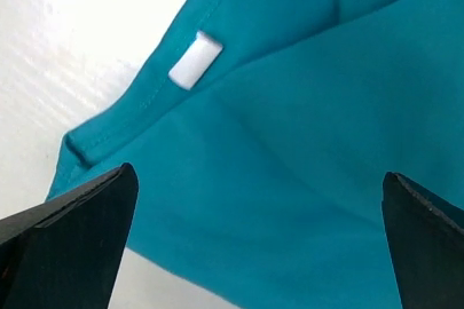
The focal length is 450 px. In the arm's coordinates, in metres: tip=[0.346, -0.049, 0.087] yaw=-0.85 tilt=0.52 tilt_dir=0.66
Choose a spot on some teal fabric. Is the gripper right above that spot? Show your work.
Teal fabric: pixel (426, 55)
Where the gripper would land: (260, 110)
Gap right in the picture ~ 0.076 m
Gap up in the picture ~ 0.028 m
Picture right, in the arm's axes = (cos(yaw), sin(yaw)) = (cos(-0.85), sin(-0.85)) = (0.660, -0.751)
Picture up, in the arm's axes = (-sin(yaw), cos(yaw)) = (0.751, 0.660)
Move = gap right * picture right + gap up * picture up = 0.076 * (0.660, -0.751) + 0.028 * (0.751, 0.660) = (0.071, -0.039) m
Target = tip + move = (0.346, -0.049) + (0.071, -0.039) = (0.417, -0.088) m
Length of the move = sqrt(0.071**2 + (-0.039)**2) = 0.081 m
Lined up (within 0.02 m)? 0.081 >= 0.02, so no
